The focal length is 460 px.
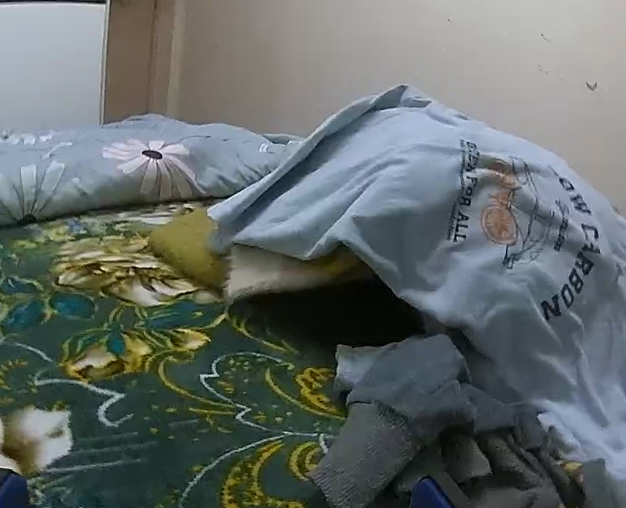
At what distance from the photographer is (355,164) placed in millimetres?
324

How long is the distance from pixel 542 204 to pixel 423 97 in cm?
15.2

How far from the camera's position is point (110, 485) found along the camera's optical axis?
0.182 meters

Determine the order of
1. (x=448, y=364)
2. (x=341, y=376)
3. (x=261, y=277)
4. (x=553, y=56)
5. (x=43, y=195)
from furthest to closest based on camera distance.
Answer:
1. (x=553, y=56)
2. (x=43, y=195)
3. (x=261, y=277)
4. (x=341, y=376)
5. (x=448, y=364)

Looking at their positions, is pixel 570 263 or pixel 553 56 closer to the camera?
pixel 570 263

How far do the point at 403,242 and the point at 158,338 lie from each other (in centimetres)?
18.4

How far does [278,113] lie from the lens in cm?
258.3

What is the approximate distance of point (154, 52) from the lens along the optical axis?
3178 millimetres

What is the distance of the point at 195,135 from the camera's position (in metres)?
0.740

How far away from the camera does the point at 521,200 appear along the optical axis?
0.934 feet

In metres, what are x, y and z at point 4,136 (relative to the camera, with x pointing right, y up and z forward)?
(-0.791, 0.354, 1.004)

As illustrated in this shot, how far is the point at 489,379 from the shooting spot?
0.835ft

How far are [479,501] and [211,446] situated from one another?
0.495ft

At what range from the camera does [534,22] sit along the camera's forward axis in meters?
1.527

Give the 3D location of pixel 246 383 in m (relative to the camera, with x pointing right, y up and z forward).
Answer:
(-0.041, -0.082, 0.281)

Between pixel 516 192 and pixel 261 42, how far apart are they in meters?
2.622

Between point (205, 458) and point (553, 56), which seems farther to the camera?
point (553, 56)
